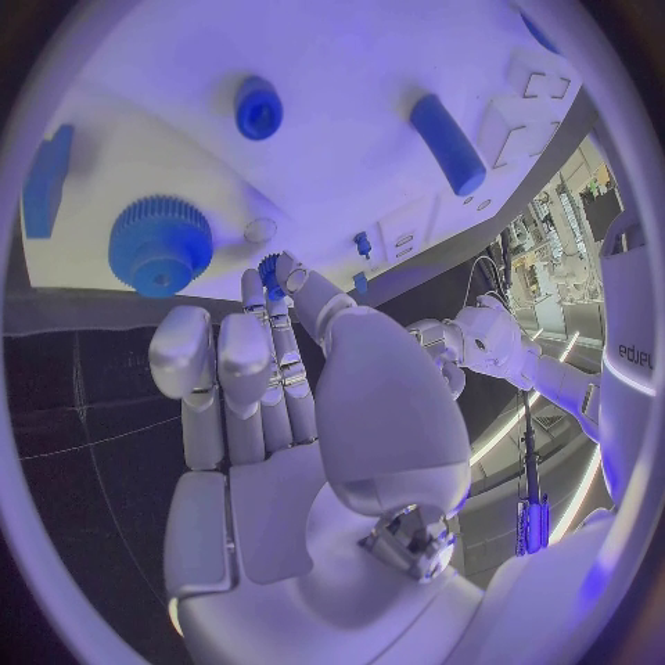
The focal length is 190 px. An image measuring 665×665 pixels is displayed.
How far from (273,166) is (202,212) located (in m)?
0.048

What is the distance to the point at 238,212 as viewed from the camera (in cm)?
9.6

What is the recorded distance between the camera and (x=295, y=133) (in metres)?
0.057

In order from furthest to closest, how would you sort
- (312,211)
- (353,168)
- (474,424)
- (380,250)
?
1. (474,424)
2. (380,250)
3. (312,211)
4. (353,168)

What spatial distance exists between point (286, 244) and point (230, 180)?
74 millimetres

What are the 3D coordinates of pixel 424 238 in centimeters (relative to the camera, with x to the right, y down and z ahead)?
(13.9, -10.5, 23.1)

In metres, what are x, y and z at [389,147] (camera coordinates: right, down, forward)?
(0.032, -0.075, 0.075)

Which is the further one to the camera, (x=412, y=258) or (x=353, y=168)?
(x=412, y=258)

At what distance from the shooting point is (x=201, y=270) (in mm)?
103

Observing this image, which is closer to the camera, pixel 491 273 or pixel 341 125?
pixel 341 125

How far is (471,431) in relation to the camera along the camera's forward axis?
1086 millimetres

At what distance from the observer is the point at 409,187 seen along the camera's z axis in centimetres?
12.8

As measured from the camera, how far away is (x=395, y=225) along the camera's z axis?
0.553ft

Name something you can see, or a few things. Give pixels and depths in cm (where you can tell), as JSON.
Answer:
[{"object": "blue cylinder", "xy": [446, 143], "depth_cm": 5.1}, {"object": "round blue peg", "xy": [258, 107]}, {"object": "large blue gear", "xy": [160, 243]}, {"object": "small blue gear", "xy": [270, 270]}]

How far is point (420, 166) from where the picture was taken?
10.4 centimetres

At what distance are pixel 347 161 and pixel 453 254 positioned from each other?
44.7cm

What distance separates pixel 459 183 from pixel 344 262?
0.588 ft

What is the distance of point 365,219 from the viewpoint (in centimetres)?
15.6
